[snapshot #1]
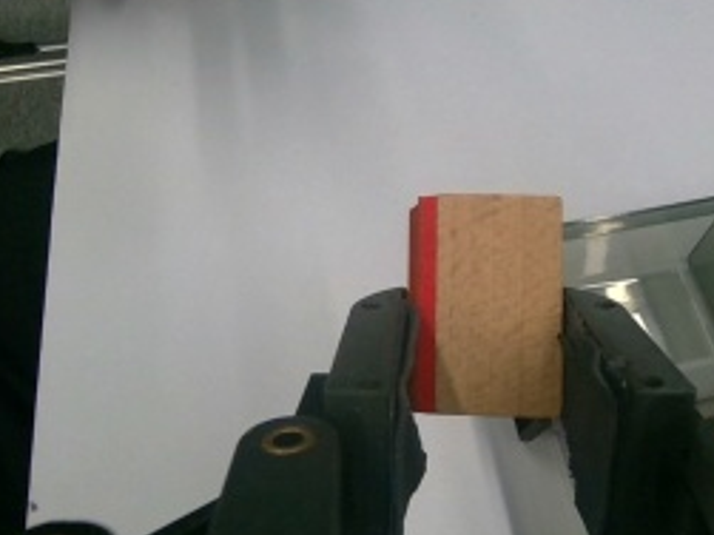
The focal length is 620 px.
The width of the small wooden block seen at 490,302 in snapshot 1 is 2.0 centimetres.
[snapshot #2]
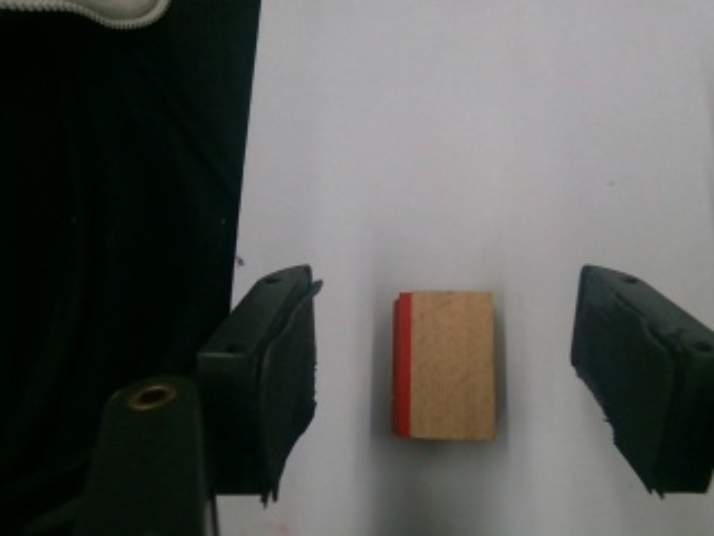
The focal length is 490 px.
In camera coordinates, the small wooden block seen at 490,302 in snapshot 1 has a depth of 8.3 centimetres.
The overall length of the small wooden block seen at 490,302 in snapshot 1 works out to 2.9 centimetres.
